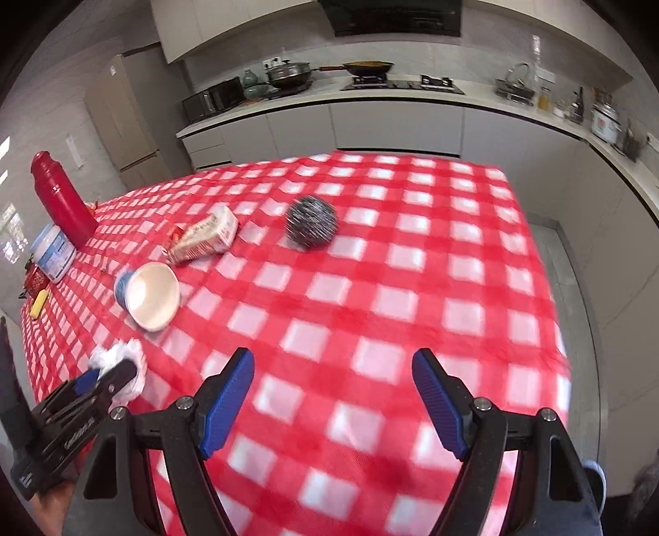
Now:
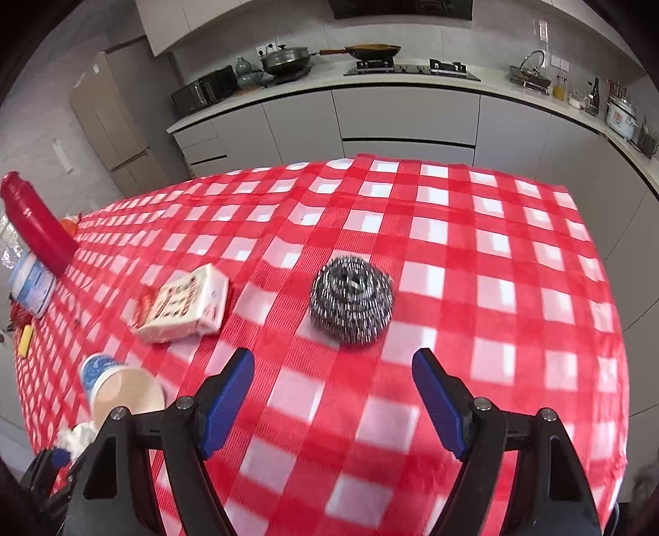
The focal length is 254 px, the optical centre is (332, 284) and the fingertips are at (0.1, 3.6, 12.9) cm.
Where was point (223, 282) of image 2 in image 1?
[233, 219]
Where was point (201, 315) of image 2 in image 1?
[219, 232]
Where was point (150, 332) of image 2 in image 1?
[178, 252]
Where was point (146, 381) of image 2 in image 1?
[170, 282]
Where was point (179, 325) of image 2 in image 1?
[202, 243]
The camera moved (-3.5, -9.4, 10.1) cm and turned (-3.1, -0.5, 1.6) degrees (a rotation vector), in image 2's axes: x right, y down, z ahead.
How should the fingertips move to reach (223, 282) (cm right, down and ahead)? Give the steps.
Same point in image 1: (233, 219)
Lens distortion: too large to triangulate
Depth: about 19.5 cm
Right of the camera: about -9.0 cm
Down from the camera: about -0.2 cm
From the fingertips = (right, down, depth) - fingertips = (-9.0, -0.2, 19.5) - (0.1, 3.6, 12.9) = (-9.1, -3.8, 6.6) cm
Between the fingers? no
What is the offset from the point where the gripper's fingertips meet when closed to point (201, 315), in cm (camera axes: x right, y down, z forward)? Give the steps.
Same point in image 1: (219, 232)
Lens distortion: too large to triangulate
Depth: about 16.7 cm
Right of the camera: about -9.6 cm
Down from the camera: about 2.2 cm
From the fingertips = (right, down, depth) - fingertips = (-9.6, 2.2, 16.7) - (0.1, 3.6, 12.9) = (-9.7, -1.4, 3.8) cm
Between the fingers? no
